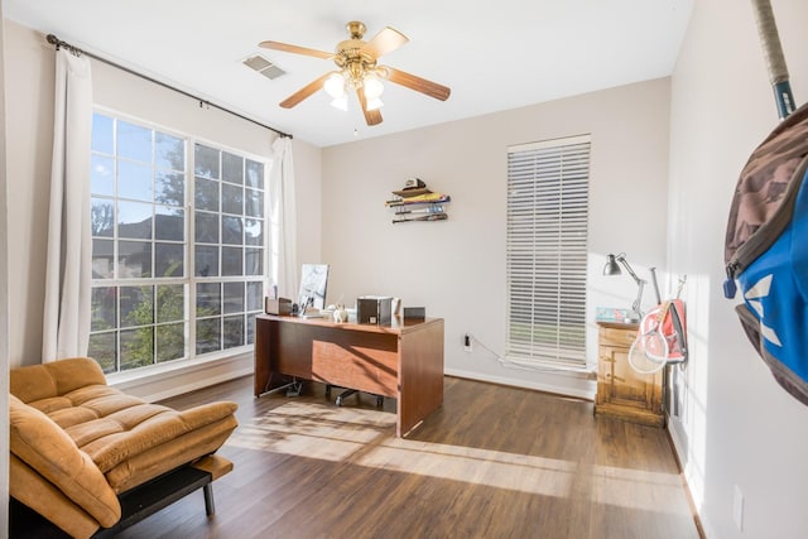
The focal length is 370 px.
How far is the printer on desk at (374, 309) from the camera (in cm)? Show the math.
Opposite edges: (356, 310), (392, 310)
Physical size ~ 28.4 cm
Apparent size = 392 - 356 = 36 px
Depth = focal length * physical size / apparent size = 370 * 28.4 / 36 = 291.9 cm
